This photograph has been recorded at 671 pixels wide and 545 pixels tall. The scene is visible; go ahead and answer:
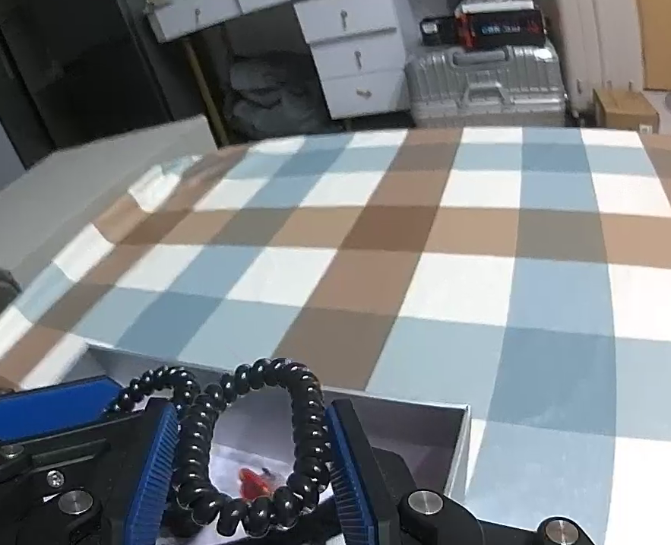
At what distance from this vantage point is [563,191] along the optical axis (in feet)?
1.126

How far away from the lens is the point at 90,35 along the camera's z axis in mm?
1683

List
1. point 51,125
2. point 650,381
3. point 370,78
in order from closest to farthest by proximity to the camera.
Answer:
1. point 650,381
2. point 370,78
3. point 51,125

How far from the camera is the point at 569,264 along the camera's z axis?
276mm

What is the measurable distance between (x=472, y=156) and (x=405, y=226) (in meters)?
0.132

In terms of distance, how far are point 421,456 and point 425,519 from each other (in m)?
0.091

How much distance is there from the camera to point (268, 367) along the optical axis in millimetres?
137

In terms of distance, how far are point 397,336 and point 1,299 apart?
0.430 metres

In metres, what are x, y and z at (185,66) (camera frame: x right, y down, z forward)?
(-0.642, -0.942, 1.897)

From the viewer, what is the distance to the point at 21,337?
35.2 cm

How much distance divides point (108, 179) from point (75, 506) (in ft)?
1.706

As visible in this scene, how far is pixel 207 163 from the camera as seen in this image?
22.09 inches

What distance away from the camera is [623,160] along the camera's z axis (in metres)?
0.362

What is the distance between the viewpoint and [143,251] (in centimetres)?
42.6

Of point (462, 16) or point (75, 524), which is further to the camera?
point (462, 16)

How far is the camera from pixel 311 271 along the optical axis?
0.334 meters

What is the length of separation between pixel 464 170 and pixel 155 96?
1.794m

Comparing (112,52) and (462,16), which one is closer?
(462,16)

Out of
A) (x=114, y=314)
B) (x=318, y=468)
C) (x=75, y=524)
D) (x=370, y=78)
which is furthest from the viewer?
(x=370, y=78)

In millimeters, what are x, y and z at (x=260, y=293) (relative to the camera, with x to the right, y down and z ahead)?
(-53, 14, 327)

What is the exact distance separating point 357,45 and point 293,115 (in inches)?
17.96

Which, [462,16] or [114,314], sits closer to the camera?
[114,314]

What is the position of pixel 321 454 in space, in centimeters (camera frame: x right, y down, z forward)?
(-0.3, 4.5, 11.2)
